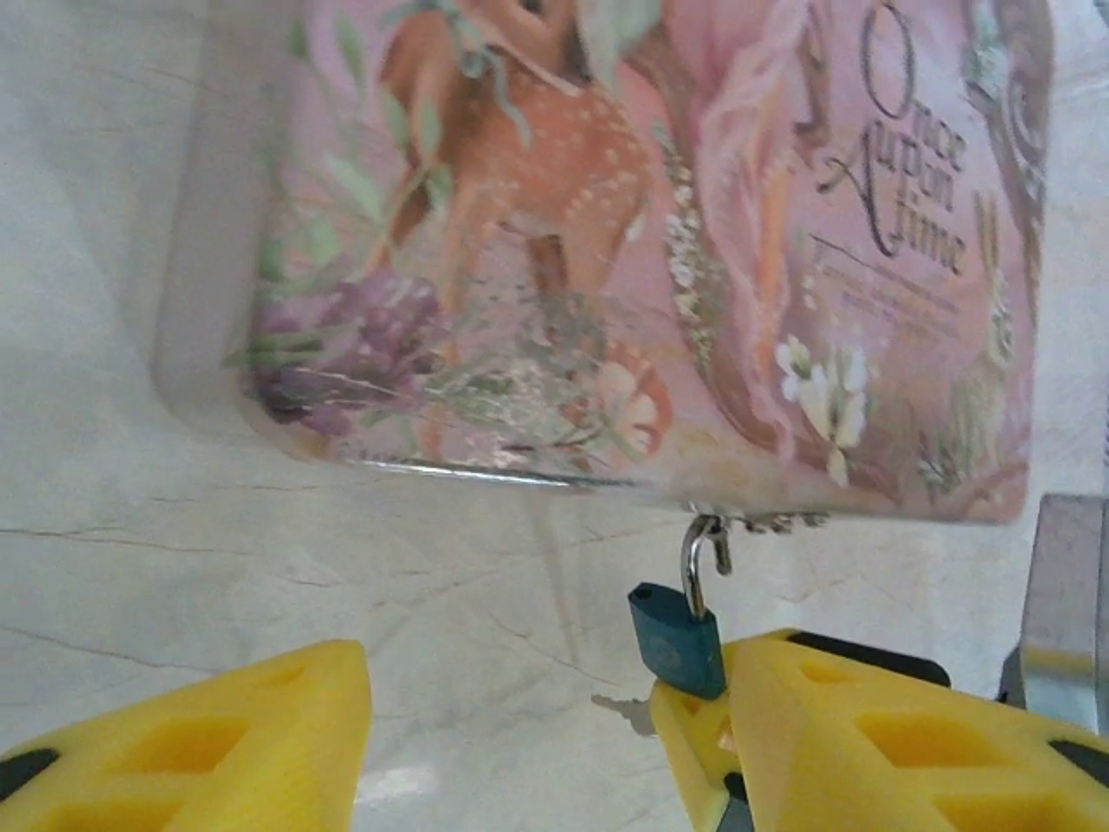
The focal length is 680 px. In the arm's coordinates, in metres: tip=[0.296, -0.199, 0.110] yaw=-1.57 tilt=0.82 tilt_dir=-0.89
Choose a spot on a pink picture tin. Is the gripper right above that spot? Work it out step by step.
Pink picture tin: at (693, 226)
Spot straight below the gripper: (305, 575)
Offset right in the image ≈ 0.034 m
Offset up in the image ≈ 0.068 m
Image right, in the arm's axes = (cos(yaw), sin(yaw)) = (cos(-1.57), sin(-1.57)) = (0.001, -1.000)
Image up, in the arm's axes = (-sin(yaw), cos(yaw)) = (1.000, 0.001)
Move = offset right × image right + offset up × image up = 0.034 × (0.001, -1.000) + 0.068 × (1.000, 0.001) = (0.068, -0.034) m
Goal = tip + move = (0.296, -0.199) + (0.068, -0.034) = (0.364, -0.233) m
Length of the move = √(0.068² + (-0.034)²) = 0.076 m
Lined up (within 0.02 m)? 0.076 ≥ 0.02, so no
